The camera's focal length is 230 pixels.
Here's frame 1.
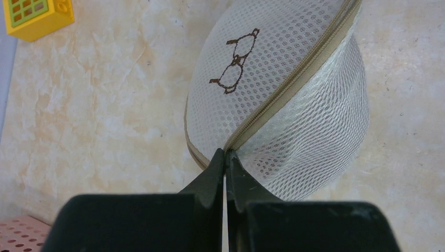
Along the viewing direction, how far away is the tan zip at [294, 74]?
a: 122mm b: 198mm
a
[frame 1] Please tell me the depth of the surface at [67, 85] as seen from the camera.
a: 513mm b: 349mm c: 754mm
b
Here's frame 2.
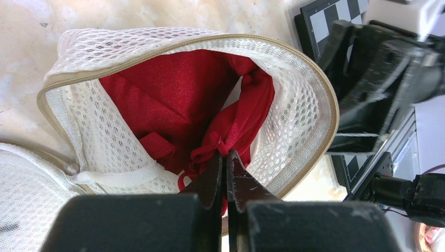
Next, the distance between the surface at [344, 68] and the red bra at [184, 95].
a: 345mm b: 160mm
b
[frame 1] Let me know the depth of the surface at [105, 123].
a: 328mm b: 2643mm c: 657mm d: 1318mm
a
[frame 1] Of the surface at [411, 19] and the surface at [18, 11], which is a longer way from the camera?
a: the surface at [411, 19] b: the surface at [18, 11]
b
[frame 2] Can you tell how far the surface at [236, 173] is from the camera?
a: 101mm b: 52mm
a
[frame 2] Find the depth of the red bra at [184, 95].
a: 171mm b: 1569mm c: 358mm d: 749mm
a
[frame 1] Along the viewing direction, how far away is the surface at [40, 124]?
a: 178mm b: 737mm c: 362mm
c
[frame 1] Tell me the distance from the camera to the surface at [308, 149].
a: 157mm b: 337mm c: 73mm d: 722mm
a
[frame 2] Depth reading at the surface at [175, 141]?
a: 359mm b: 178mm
b
